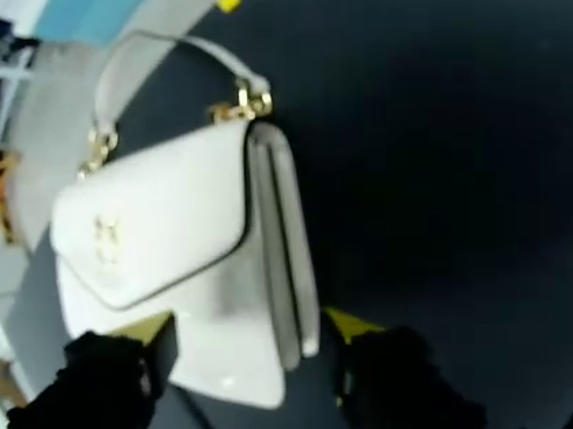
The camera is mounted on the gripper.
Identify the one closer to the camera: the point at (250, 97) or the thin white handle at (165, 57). the point at (250, 97)
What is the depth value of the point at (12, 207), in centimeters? 210.3 centimeters
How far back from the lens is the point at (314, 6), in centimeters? 13.7 centimeters
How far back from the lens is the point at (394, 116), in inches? 5.3 inches
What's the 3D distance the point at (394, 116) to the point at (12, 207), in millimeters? 3576 millimeters
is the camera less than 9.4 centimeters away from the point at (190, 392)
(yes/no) no
